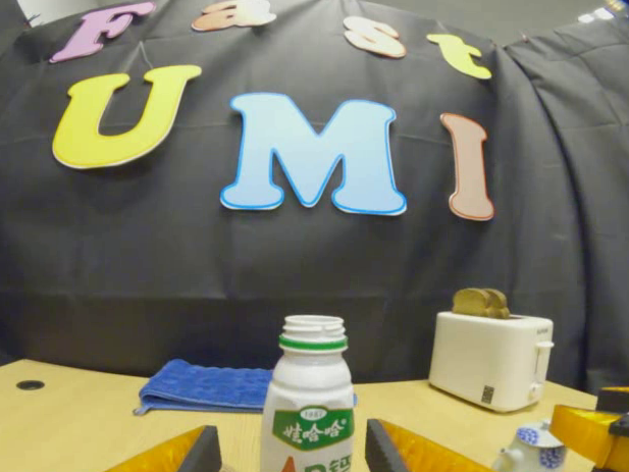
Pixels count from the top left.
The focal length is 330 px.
The point at x=465, y=450 to the point at x=376, y=246, how far? (Unit: m) -> 0.446 meters.
Let me know the depth of the point at x=260, y=233. (Unit: m) -> 0.597 meters.
Which is the closer of the two, the point at x=258, y=298 or the point at x=355, y=139? -> The point at x=258, y=298.
